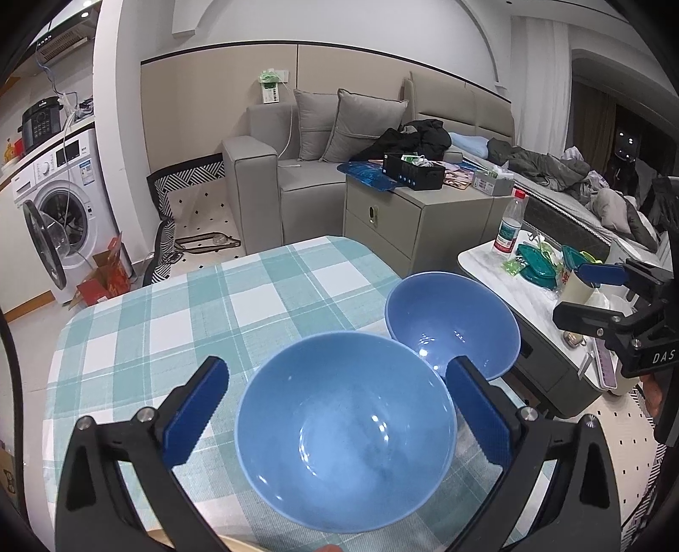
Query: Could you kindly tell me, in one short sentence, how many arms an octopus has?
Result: An octopus has eight arms.
Query: how far is point (419, 150) from the green-and-white checked tablecloth located at (170, 323) in real life
I need it in millimetres. Tell me briefly.
Result: ~1465 mm
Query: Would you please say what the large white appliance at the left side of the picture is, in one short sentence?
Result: It is a front-loading washing machine.
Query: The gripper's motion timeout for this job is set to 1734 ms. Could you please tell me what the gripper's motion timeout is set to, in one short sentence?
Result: The gripper's motion timeout is set to 1734 ms.
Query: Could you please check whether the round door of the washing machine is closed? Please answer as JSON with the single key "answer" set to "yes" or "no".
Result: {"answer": "no"}
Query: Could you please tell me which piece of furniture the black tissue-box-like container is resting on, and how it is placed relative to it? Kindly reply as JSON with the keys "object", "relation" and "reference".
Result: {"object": "black box", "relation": "on", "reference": "grey cabinet"}
